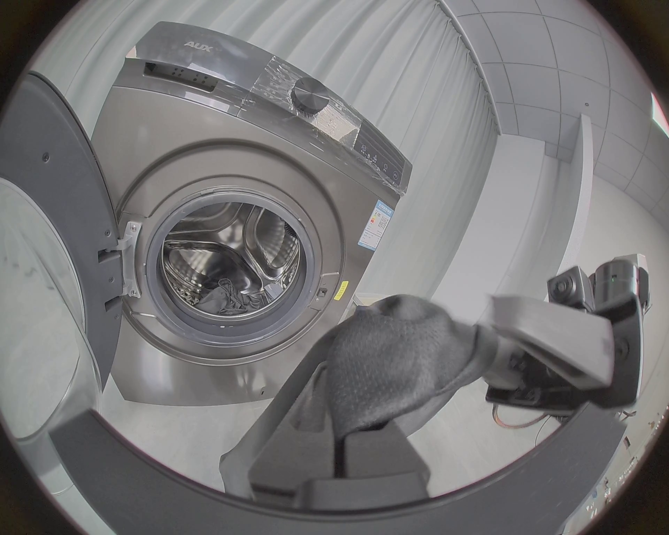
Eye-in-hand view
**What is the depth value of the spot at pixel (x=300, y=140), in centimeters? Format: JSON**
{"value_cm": 24.4}

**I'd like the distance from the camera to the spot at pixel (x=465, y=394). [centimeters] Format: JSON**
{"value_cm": 90.3}

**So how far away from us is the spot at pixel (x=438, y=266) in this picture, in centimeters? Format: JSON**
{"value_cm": 198.0}

